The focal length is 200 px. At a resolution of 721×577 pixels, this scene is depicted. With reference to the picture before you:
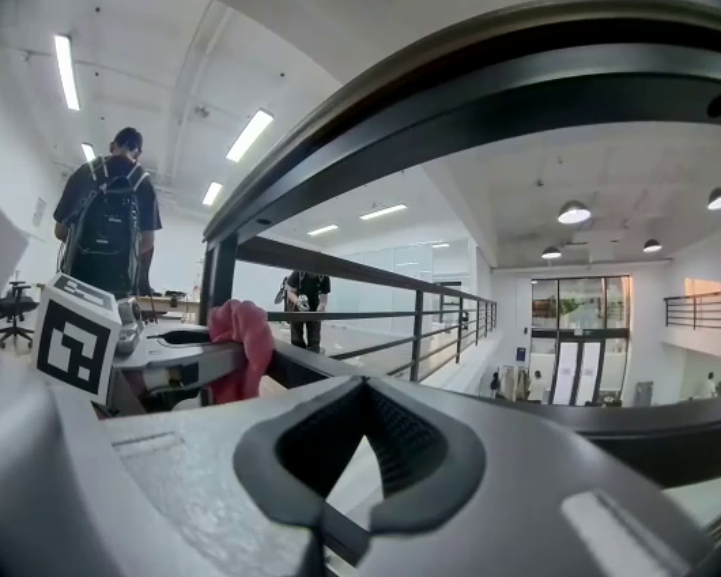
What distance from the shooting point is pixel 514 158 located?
7.181 ft

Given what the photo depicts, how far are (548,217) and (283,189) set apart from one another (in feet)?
17.280

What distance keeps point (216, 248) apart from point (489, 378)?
7200mm

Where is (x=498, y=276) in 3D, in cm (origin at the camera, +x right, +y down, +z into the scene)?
(430.6, -32.9, 569.2)

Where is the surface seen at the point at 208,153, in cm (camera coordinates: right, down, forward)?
(-281.7, -245.2, 286.6)

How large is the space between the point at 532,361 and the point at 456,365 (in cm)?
510.9

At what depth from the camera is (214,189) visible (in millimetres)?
3185

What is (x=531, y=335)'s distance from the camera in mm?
4967

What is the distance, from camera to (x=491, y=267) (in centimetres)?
570.3

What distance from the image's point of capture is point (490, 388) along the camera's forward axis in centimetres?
537.3

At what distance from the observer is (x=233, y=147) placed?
6.879ft

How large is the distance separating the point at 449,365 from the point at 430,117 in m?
2.426

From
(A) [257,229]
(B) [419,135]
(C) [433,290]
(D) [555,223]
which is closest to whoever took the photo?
(B) [419,135]

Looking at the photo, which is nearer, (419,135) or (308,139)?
(419,135)

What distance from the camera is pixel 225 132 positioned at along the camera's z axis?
2466 mm

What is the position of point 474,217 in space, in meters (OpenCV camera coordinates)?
(1.627, -1.015, 2.619)

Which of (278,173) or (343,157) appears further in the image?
(278,173)

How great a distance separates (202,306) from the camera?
442mm

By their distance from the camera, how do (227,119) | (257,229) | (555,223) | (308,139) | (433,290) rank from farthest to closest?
(555,223) > (227,119) > (433,290) > (257,229) > (308,139)

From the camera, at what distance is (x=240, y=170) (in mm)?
3417

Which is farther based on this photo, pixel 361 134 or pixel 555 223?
pixel 555 223

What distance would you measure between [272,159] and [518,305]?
7065mm

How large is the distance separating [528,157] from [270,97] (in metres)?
3.657
